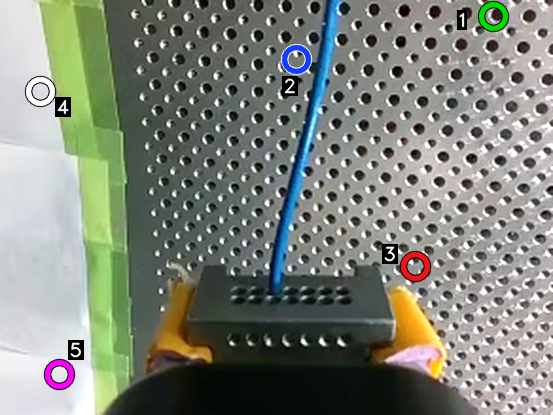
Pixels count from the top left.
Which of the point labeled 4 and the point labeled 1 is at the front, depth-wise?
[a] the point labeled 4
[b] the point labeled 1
b

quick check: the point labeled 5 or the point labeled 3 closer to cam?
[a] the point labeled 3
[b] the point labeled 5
a

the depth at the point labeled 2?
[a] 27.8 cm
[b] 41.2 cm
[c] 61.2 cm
b

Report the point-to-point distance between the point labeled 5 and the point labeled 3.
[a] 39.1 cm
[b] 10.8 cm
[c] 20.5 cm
a

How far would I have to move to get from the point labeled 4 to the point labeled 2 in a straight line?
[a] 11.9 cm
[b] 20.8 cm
b

